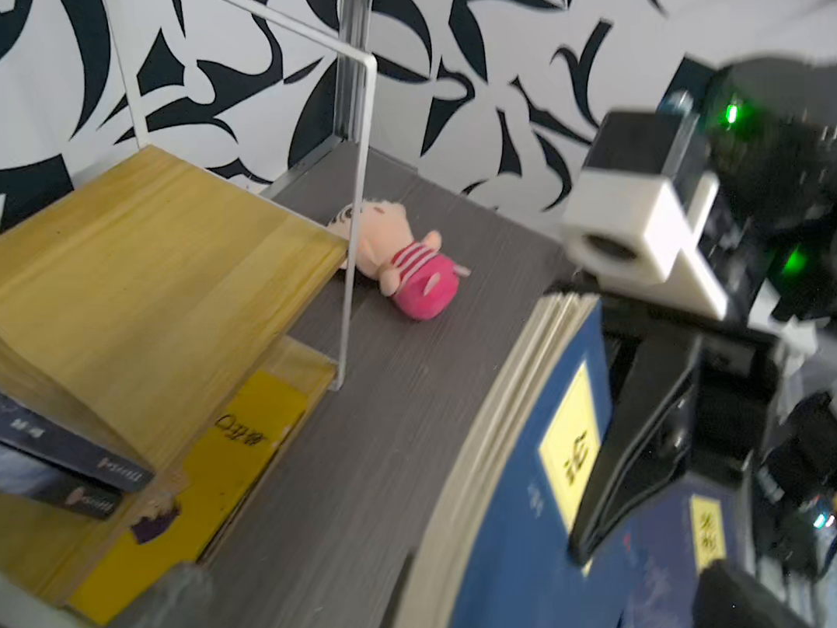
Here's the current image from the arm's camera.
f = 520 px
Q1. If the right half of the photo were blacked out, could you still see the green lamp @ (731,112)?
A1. no

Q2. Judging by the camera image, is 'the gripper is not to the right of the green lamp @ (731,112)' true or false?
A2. true

